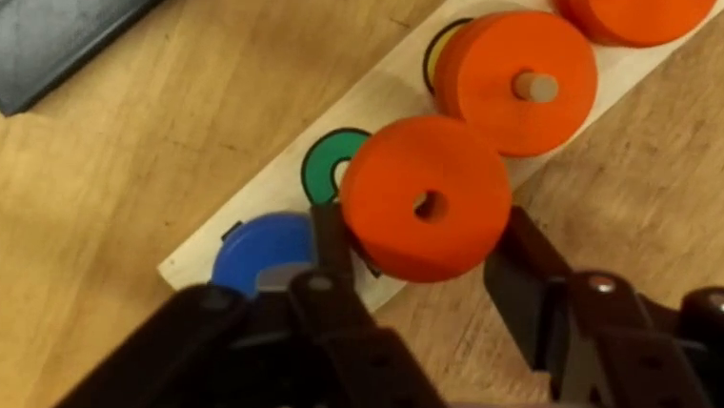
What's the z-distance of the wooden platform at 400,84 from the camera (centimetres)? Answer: 19.0 centimeters.
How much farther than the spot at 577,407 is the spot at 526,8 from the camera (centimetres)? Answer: 8.2 centimeters.
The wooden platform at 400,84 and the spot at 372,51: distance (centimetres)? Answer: 1.6 centimeters.
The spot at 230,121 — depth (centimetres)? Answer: 19.7 centimeters.
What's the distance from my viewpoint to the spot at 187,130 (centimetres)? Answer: 19.6 centimeters.
